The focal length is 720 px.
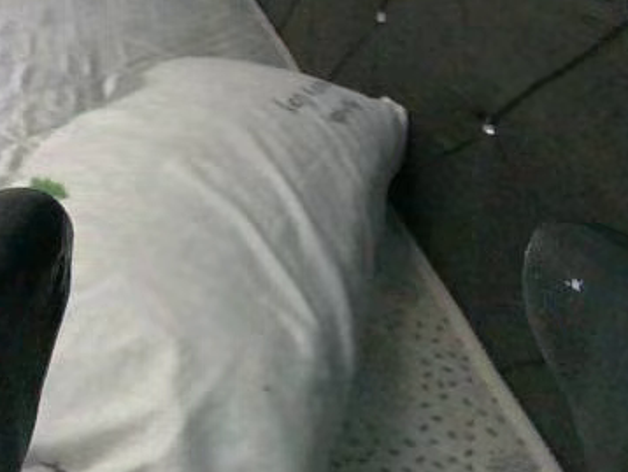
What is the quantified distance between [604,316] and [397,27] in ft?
2.620

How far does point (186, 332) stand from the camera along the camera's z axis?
41.6cm

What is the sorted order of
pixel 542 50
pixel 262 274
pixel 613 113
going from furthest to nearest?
pixel 542 50, pixel 613 113, pixel 262 274

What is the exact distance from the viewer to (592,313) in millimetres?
91

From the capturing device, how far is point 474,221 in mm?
706

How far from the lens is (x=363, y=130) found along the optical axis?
70.5cm

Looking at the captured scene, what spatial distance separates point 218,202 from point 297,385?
148 mm

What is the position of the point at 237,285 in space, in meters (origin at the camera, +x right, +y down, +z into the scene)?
(-0.048, 0.031, 0.454)

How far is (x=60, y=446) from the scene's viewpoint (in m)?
0.388

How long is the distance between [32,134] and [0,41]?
28.8 cm

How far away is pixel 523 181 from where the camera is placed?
63.6cm

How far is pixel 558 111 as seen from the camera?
1.940 feet

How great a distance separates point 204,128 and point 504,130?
27.3 cm

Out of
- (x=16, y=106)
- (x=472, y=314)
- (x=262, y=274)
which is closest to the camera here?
(x=262, y=274)

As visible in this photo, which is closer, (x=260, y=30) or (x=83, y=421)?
(x=83, y=421)

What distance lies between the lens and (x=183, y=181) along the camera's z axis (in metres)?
0.511

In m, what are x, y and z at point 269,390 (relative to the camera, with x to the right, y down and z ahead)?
(-0.025, 0.087, 0.411)

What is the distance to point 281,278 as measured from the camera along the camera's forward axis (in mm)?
476

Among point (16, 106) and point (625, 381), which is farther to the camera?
point (16, 106)

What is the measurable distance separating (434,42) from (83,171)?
423 mm

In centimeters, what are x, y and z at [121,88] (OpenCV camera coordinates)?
(-26.9, -20.7, 98.4)

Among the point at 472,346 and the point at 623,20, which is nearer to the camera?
the point at 623,20

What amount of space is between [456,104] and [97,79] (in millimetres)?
527
